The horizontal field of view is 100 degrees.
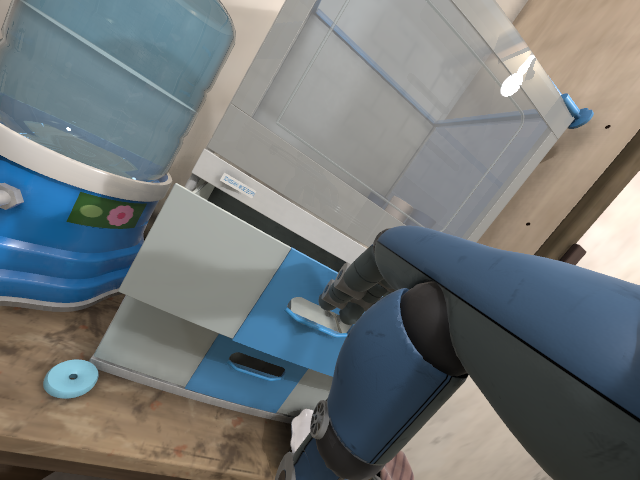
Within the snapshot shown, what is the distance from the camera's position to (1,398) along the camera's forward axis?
32.2 centimetres

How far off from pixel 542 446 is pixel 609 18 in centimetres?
85.0

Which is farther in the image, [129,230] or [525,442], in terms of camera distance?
[129,230]

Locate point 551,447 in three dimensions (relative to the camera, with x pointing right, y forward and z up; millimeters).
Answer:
(55, 64, -50)

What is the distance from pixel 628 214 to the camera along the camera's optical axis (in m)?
0.979

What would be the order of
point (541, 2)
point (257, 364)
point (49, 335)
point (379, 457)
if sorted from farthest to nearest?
point (541, 2) → point (257, 364) → point (49, 335) → point (379, 457)

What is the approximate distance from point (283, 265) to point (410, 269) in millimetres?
212

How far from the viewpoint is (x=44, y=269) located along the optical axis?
1.414 feet

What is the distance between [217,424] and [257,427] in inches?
2.95

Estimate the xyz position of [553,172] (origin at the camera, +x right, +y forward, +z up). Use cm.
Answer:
(41.3, 47.6, 11.9)

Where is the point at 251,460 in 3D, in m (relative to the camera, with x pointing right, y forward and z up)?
(-0.109, 0.427, -0.350)

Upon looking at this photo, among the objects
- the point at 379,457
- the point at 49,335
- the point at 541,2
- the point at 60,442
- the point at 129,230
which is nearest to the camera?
the point at 379,457

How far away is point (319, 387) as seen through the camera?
0.515m

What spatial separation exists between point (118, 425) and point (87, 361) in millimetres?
108

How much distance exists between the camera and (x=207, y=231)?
0.300 metres

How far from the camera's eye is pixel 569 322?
6.5cm

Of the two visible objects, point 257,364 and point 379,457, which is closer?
point 379,457

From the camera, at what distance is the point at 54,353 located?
39.7cm

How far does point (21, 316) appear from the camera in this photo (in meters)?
0.414

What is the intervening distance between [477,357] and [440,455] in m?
1.588

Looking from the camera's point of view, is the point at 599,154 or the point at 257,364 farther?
the point at 257,364

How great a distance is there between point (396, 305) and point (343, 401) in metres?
0.050

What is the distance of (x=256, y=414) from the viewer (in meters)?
0.499
